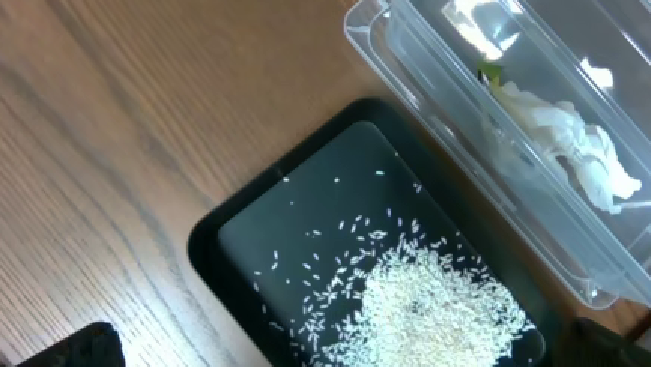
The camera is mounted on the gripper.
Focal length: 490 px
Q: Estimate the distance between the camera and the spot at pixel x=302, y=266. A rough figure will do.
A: roughly 0.39 metres
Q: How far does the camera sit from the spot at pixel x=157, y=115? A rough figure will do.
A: roughly 0.39 metres
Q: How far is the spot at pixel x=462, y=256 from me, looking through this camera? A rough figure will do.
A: roughly 0.40 metres
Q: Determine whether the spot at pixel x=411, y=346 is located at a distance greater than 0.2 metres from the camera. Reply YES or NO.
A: YES
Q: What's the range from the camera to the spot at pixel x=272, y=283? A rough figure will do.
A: roughly 0.39 metres
